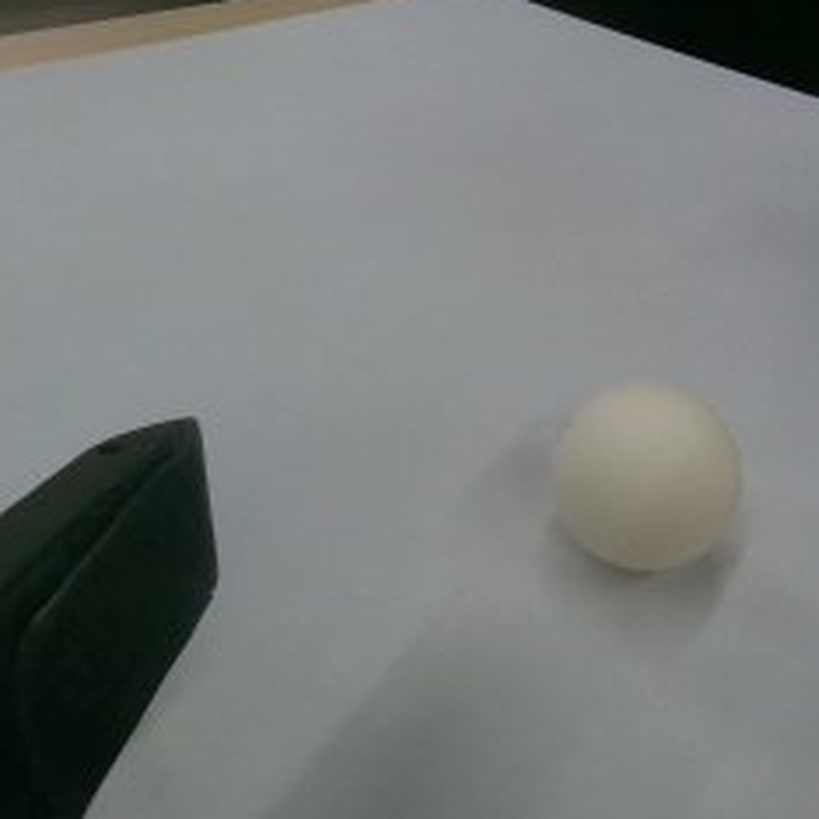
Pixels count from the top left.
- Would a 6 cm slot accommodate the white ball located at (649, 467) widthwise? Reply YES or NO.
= YES
